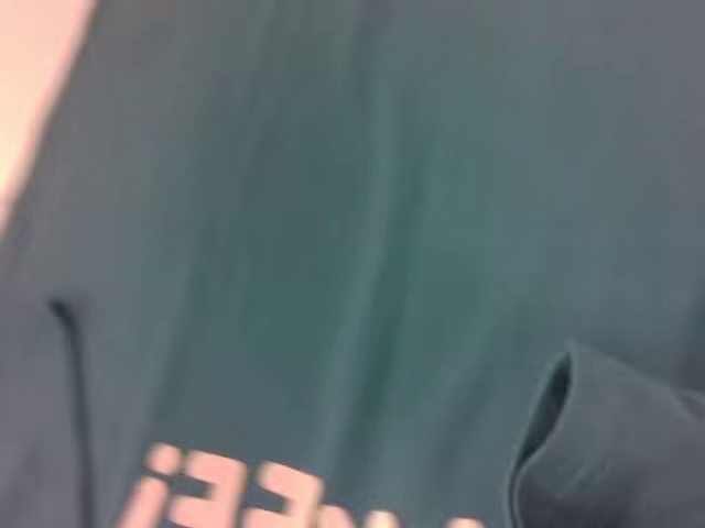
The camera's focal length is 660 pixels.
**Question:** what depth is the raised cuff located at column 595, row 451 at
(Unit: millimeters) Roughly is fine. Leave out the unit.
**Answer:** 234

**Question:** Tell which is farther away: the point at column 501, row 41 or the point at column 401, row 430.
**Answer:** point at column 501, row 41

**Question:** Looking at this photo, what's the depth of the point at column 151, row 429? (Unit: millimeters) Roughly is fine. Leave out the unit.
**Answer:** 342

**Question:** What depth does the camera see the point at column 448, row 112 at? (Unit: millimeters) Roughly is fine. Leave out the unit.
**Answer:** 360

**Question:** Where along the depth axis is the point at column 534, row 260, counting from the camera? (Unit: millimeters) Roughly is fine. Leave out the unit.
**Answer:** 304

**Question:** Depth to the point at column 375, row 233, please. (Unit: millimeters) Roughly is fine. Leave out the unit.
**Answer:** 342

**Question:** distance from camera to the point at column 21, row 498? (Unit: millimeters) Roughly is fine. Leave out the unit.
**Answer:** 353

